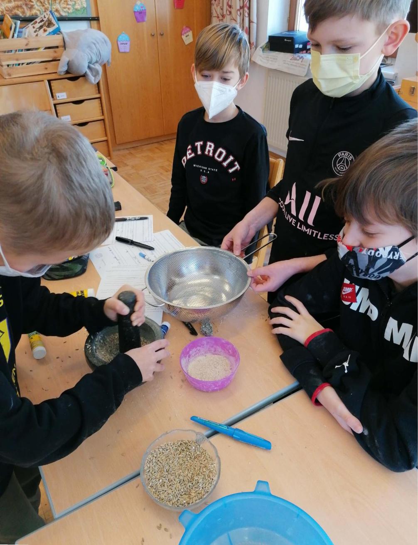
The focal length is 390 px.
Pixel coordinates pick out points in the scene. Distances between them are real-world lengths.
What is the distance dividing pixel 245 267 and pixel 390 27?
0.63 meters

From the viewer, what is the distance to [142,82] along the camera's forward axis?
3.89 meters

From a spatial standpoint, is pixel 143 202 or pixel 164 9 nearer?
pixel 143 202

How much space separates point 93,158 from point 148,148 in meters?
3.80

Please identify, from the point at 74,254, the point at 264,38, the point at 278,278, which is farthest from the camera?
the point at 264,38

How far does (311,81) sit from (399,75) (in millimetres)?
1975

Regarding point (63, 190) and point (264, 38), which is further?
point (264, 38)

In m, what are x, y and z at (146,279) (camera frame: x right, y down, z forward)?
(-0.15, 0.02, 0.95)

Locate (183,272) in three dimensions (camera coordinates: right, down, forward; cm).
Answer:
(-7, 0, 106)

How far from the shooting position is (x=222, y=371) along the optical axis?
2.72 feet

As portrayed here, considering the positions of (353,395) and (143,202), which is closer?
(353,395)

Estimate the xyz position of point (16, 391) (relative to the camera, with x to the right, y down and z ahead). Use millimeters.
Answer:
(-363, 225, 745)

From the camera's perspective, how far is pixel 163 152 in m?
4.12

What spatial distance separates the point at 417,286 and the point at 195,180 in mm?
1115

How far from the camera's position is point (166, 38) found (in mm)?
3803

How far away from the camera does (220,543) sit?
1.83ft

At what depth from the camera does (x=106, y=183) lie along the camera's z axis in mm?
632

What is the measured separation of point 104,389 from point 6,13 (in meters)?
3.51

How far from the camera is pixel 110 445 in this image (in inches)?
27.8

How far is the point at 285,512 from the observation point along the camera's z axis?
1.79 feet

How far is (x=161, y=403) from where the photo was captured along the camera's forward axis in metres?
0.77

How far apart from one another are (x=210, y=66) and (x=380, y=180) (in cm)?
107

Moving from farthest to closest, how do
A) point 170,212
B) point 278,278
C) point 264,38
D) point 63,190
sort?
point 264,38 > point 170,212 > point 278,278 > point 63,190
